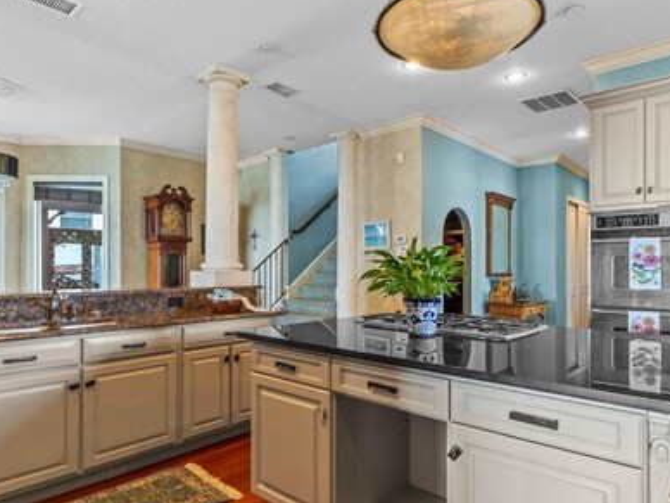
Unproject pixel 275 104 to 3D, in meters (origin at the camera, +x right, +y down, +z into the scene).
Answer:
(-0.62, -1.54, 4.87)

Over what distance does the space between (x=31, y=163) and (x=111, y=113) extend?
1.89m

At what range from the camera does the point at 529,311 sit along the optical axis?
605cm

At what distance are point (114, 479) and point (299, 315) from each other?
3638 mm

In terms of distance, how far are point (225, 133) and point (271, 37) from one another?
3.15 ft

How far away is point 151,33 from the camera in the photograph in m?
3.42

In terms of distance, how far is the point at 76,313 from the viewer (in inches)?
124

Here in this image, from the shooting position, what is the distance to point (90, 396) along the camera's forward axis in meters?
2.62

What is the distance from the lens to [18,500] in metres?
2.43

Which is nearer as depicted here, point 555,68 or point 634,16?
point 634,16

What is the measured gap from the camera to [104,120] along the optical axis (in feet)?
18.2

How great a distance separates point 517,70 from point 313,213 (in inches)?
200

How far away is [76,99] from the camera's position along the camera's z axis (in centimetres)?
482

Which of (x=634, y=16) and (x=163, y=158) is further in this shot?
(x=163, y=158)

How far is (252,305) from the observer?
4.21 meters

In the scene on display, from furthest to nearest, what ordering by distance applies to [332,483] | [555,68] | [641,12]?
[555,68], [641,12], [332,483]

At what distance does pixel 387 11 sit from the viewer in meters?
1.53

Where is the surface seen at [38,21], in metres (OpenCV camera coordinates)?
(-2.05, -1.59, 3.28)

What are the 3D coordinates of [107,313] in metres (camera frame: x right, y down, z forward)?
(-1.62, 0.45, 3.31)

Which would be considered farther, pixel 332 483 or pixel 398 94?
pixel 398 94

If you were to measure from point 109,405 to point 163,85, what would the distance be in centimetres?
303

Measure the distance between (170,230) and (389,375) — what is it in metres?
5.42

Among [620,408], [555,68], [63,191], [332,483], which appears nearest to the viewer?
[620,408]
